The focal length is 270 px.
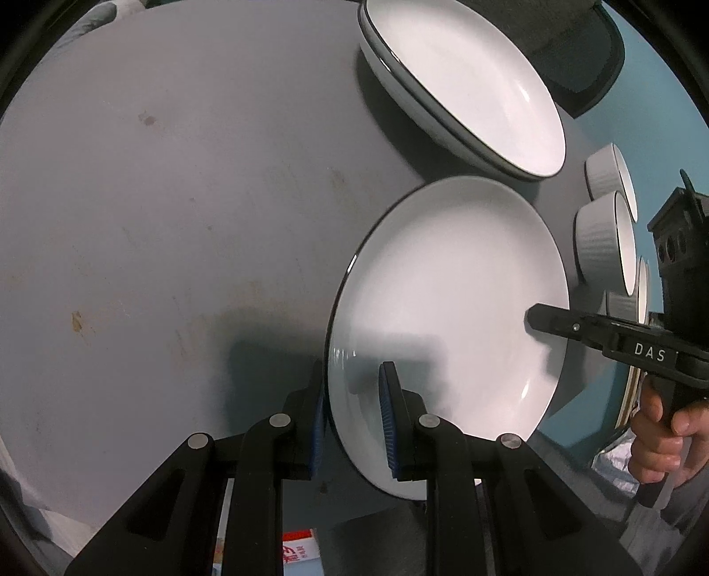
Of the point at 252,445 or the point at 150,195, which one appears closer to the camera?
the point at 252,445

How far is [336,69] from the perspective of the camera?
0.114 meters

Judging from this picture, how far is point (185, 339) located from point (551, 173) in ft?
0.698

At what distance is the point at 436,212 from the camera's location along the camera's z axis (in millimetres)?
119

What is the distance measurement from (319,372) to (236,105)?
13.1 cm

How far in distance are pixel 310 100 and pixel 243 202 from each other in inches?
2.59

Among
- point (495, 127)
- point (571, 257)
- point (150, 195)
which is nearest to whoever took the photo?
point (150, 195)

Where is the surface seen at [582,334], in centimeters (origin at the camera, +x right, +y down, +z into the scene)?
(13.3, 2.1, 11.4)

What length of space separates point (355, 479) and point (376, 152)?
0.582 ft

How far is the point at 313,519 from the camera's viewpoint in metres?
0.121

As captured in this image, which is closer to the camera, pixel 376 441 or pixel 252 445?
pixel 252 445

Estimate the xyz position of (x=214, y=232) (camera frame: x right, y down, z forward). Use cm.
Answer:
(-5.8, -2.7, 10.1)

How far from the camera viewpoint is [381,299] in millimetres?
121

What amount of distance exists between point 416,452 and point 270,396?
0.071m

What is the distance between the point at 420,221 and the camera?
11.8 cm

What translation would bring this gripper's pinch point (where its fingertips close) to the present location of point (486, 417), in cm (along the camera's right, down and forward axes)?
(8.5, 4.1, 1.5)

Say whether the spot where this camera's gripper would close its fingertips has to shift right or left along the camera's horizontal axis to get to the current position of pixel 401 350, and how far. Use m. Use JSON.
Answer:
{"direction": "right", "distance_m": 0.024}

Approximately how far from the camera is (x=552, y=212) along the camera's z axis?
0.603 feet

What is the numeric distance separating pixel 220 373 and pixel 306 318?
0.150 feet

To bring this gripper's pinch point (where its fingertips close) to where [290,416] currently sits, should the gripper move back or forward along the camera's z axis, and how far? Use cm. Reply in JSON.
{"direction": "back", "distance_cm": 5.4}

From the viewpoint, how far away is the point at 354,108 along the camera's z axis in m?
0.119

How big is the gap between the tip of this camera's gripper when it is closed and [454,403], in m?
0.064

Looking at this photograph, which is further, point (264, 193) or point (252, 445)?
point (264, 193)

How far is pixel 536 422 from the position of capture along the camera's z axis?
13.7 cm

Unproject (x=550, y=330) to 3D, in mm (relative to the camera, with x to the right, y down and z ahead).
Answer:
(121, 20, 132)

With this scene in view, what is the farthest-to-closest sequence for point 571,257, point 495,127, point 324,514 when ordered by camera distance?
point 571,257 > point 495,127 > point 324,514

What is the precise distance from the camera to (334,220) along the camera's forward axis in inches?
4.67
